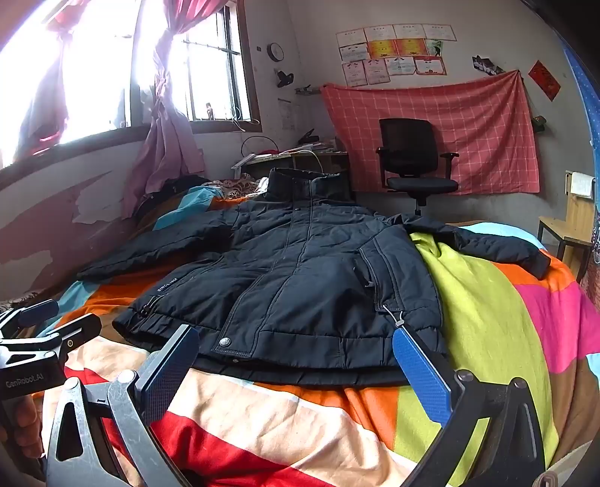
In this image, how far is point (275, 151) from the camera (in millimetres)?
1332

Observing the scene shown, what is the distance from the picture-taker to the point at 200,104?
3.512 feet

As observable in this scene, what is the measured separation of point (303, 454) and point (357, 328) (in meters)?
0.15

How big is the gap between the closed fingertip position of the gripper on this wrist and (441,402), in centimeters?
8.8

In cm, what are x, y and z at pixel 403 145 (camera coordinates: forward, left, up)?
(146.1, -79.5, 84.5)

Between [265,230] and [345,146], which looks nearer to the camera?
[265,230]

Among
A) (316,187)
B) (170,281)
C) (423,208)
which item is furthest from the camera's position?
(423,208)

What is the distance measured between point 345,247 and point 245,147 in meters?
1.15

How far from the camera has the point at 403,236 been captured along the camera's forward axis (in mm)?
446

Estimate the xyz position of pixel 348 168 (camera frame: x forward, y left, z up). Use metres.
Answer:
(1.768, -0.415, 0.733)

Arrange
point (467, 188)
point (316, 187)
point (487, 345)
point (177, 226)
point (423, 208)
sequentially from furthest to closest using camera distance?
1. point (423, 208)
2. point (467, 188)
3. point (316, 187)
4. point (177, 226)
5. point (487, 345)

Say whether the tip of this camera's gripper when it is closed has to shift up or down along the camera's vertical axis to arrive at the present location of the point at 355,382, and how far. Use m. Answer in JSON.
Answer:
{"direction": "down", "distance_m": 0.097}

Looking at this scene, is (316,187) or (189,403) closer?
(189,403)

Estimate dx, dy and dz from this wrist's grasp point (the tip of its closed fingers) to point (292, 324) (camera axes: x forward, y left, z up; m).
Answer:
(0.138, 0.008, -0.044)

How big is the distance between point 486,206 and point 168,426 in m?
2.23

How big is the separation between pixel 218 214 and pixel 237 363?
21.75 inches

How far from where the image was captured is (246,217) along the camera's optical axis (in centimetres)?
69.4

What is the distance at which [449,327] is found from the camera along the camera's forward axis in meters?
0.24

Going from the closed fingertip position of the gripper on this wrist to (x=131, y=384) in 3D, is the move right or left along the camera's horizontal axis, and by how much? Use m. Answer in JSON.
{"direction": "left", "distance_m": 0.060}

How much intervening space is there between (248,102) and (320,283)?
1.48m

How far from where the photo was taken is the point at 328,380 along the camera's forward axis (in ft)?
0.74

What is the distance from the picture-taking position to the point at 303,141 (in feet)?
5.63

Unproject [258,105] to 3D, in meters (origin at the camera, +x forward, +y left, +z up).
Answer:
(1.336, 0.282, 1.061)

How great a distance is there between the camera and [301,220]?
650 millimetres

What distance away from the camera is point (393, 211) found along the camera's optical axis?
1.90m

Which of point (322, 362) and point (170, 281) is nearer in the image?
point (322, 362)

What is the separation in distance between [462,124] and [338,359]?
79.20 inches
